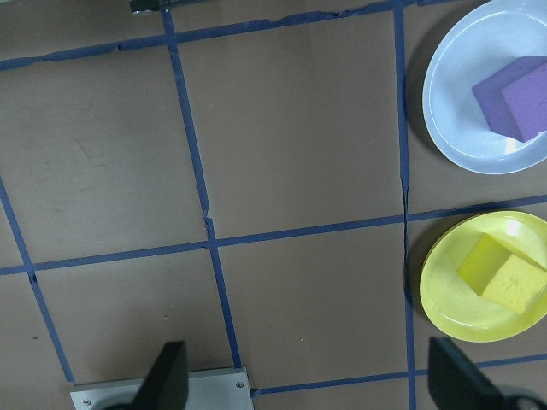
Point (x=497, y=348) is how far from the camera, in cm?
55cm
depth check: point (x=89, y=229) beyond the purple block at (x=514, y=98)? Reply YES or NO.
YES
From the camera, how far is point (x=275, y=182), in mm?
473mm
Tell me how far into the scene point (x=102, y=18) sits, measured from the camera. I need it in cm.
42cm
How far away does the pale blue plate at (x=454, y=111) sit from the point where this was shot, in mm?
440mm
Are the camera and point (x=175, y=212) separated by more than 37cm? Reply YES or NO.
YES
